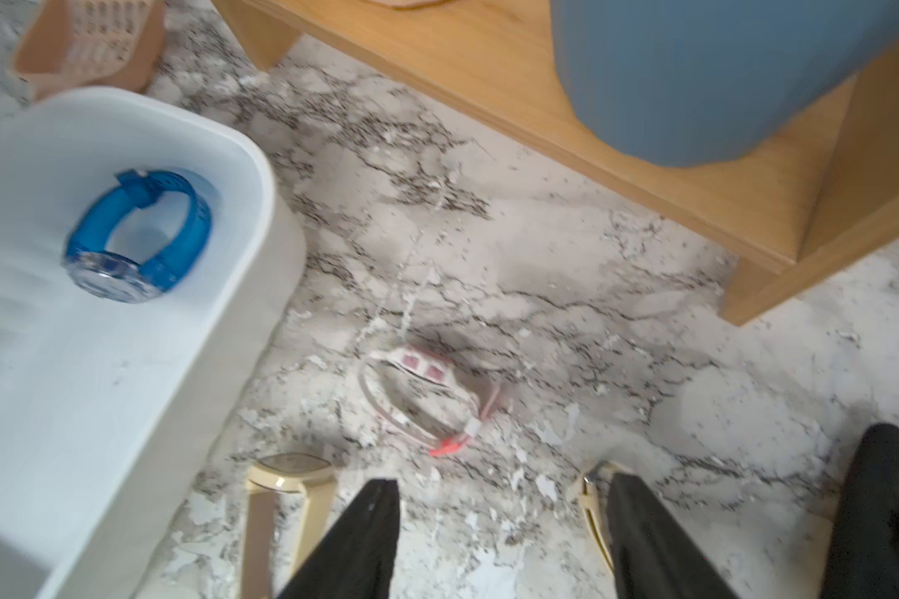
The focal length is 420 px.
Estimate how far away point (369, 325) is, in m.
0.239
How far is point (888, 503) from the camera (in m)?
0.190
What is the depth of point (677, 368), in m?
0.228
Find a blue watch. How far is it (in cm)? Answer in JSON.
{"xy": [119, 279], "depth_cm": 21.8}
